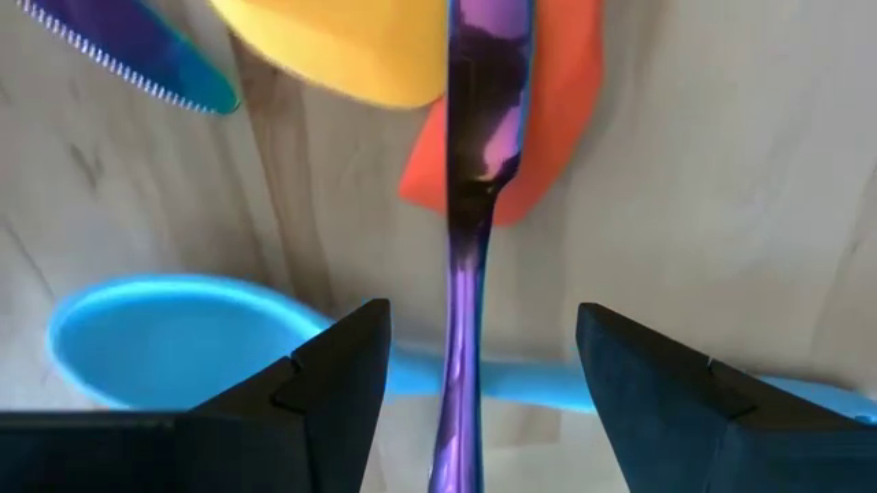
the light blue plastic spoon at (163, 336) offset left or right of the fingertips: 3.8 inches to the left
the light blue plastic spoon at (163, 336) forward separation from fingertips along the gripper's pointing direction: 0.9 inches
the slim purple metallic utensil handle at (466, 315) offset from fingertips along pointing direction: 0.6 inches
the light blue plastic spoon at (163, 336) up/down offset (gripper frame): 0.7 inches down
